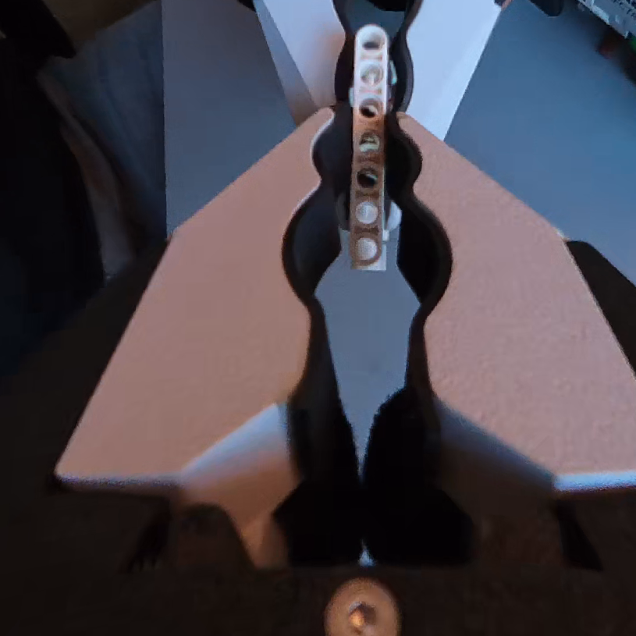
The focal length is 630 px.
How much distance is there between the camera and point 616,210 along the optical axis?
0.221 m

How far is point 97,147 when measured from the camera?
1.371 ft

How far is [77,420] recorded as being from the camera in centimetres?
7.6

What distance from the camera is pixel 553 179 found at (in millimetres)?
228

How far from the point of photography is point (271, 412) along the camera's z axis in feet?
0.244

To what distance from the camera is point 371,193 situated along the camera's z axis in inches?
5.47

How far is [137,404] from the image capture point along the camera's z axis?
0.252 ft

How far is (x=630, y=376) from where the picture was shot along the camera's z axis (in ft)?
0.244

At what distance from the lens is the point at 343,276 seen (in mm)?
249
